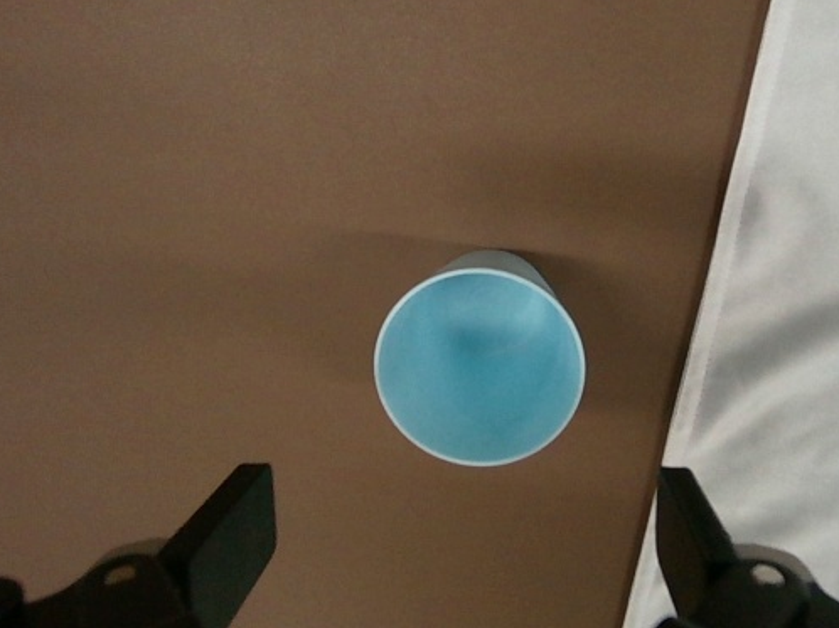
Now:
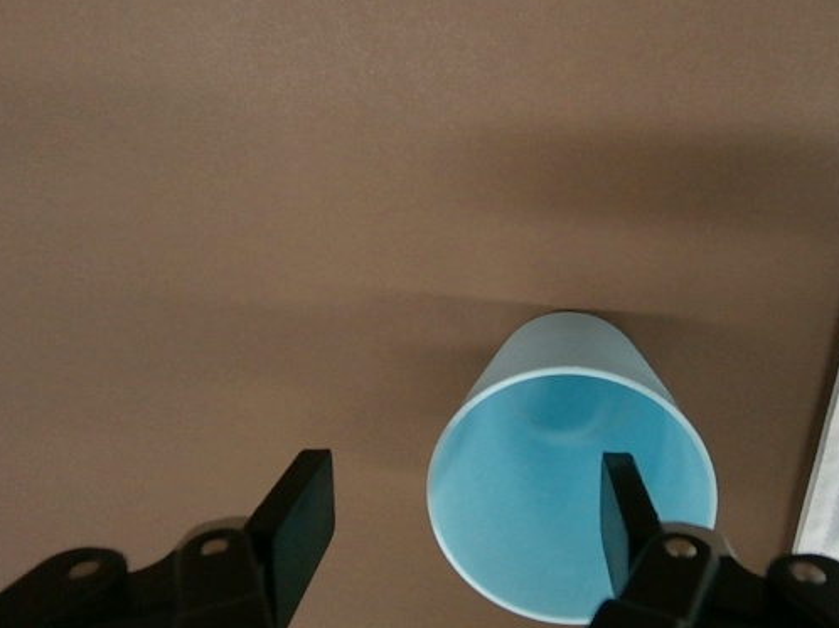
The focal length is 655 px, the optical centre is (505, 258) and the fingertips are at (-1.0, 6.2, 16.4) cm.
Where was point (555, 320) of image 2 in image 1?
[479, 254]
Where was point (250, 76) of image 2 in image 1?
[241, 51]
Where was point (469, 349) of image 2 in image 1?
[410, 278]
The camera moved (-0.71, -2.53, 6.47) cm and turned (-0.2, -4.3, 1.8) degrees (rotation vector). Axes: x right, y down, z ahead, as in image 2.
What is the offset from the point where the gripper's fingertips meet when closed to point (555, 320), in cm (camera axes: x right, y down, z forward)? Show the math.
Match in image 1: (479, 254)
Lens distortion: small
Corrected for the turn = (479, 254) rotated by (0.2, 4.3, -1.8) degrees = (528, 252)
Disparity in y = 252 - 320 = -68 px
Pixels from centre = 252 - 258 = -6 px
Depth = (focal length * move down - pixels from centre * move ahead) / disparity = (655 * (-2.53) - (-6) * 6.47) / (-68) = (-1657.15 - (-38.82)) / (-68) = -1618.33 / (-68) = 23.8 cm
Right of the camera = (x - centre x) * depth / focal length = (555 - 505) * 23.8 / 655 = 1.8 cm
Down from the camera = (y - centre y) * depth / focal length = (320 - 258) * 23.8 / 655 = 2.3 cm
Offset = (right, down, depth) - fingertips = (1.8, 2.3, 23.8) - (-1.0, 6.2, 16.4) = (2.8, -3.9, 7.4) cm
Between the fingers? no
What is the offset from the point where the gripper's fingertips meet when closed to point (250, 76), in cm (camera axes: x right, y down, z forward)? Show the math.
Match in image 1: (241, 51)
Lens distortion: small
Corrected for the turn = (241, 51) rotated by (0.2, 4.3, -1.8) degrees = (290, 62)
Disparity in x = 290 - 250 = 40 px
Pixels from centre = 290 - 505 = -215 px
Depth = (focal length * move right - pixels from centre * move ahead) / disparity = (655 * (-0.71) - (-215) * 6.47) / 40 = (-465.05 - (-1391.05)) / 40 = 926 / 40 = 23.1 cm
Right of the camera = (x - centre x) * depth / focal length = (250 - 505) * 23.1 / 655 = -9.0 cm
Down from the camera = (y - centre y) * depth / focal length = (76 - 258) * 23.1 / 655 = -6.4 cm
Offset = (right, down, depth) - fingertips = (-9.0, -6.4, 23.1) - (-1.0, 6.2, 16.4) = (-8.0, -12.6, 6.7) cm
Between the fingers? no
